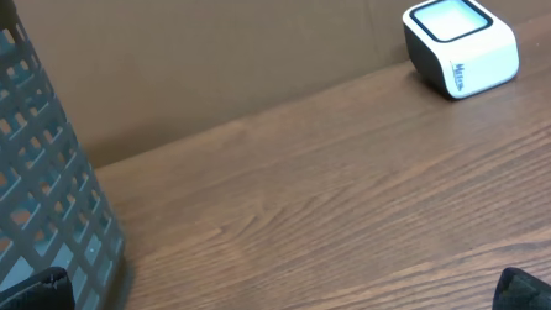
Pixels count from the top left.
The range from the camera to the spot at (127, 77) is 24.1 inches.
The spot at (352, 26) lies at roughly 23.1 inches from the camera.
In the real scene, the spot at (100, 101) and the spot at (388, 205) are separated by 18.9 inches, point to point.
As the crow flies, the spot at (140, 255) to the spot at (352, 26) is 16.7 inches.
